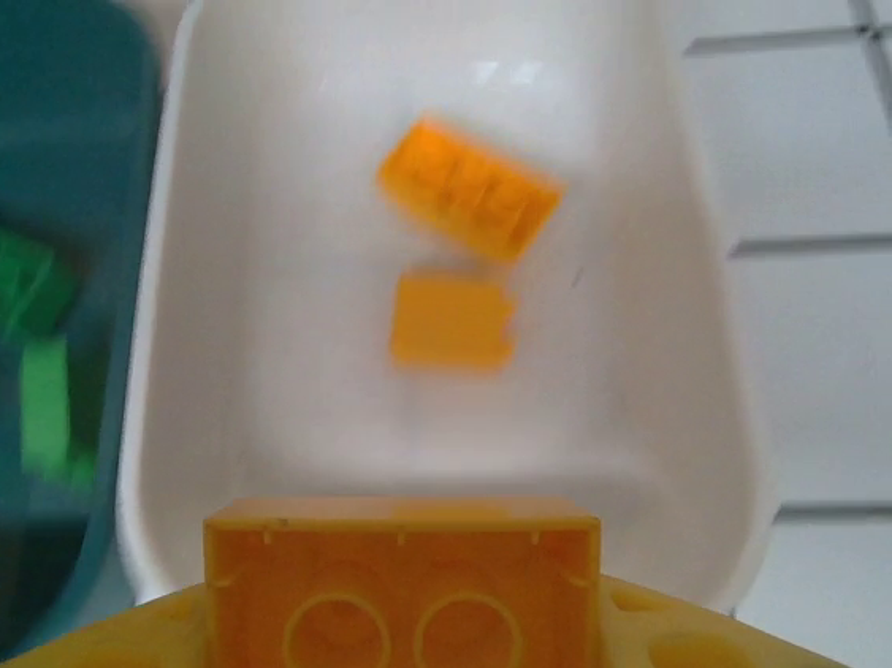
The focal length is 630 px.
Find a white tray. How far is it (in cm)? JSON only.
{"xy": [678, 428], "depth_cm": 18.9}
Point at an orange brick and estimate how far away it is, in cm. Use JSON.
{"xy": [401, 610], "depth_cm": 7.9}
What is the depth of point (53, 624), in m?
0.152
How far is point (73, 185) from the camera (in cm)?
26.7
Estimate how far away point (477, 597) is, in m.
0.078
